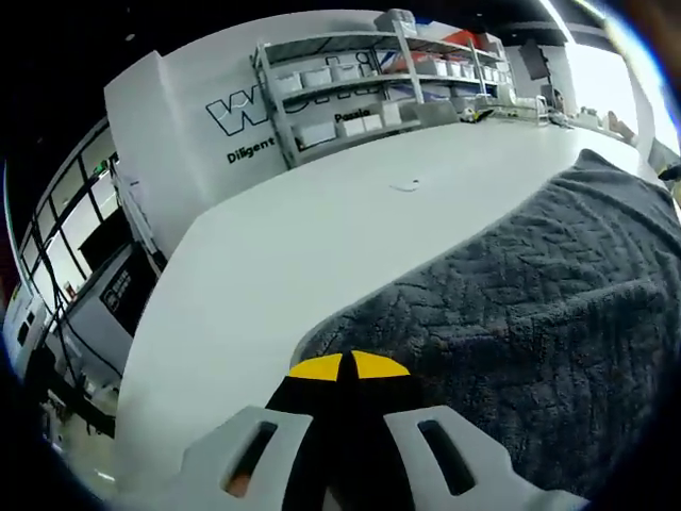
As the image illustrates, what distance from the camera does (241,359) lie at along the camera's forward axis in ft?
0.472

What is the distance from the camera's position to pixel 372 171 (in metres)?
0.451

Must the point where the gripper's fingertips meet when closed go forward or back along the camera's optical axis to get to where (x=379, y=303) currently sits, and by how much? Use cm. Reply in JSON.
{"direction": "forward", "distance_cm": 2.1}

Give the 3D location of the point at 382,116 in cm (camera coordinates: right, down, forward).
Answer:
(43.3, -157.4, 220.8)

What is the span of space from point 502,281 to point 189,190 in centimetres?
249.5

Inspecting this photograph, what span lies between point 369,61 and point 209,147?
227.6 centimetres

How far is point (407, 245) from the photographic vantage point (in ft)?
0.673

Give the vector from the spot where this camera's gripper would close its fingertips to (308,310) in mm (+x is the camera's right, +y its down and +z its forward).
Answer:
(-26, -7, 48)

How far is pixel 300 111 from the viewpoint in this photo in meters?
2.138

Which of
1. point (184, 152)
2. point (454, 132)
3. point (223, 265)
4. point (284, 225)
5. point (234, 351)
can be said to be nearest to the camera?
point (234, 351)

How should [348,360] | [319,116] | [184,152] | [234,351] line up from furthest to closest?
[319,116] → [184,152] → [234,351] → [348,360]

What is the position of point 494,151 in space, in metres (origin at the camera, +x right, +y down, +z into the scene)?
(0.352, -0.241, 0.403)

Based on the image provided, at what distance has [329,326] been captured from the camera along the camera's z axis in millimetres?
146

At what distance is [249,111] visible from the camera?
1902 mm

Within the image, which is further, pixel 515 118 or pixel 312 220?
pixel 515 118

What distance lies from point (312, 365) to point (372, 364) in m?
0.027

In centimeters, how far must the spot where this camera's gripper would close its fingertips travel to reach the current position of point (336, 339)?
0.5

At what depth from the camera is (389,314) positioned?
134mm

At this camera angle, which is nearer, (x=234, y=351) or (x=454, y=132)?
(x=234, y=351)

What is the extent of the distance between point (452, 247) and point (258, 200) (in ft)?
1.669

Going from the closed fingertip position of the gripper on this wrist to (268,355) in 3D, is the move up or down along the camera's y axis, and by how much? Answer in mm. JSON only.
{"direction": "down", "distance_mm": 21}

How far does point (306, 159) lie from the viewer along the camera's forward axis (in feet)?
7.081

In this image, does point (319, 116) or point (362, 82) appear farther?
point (319, 116)

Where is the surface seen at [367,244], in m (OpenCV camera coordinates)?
(0.023, -0.010, 0.226)

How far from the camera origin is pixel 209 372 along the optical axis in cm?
13.8

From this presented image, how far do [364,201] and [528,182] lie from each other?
0.858ft

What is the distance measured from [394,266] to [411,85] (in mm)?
3373
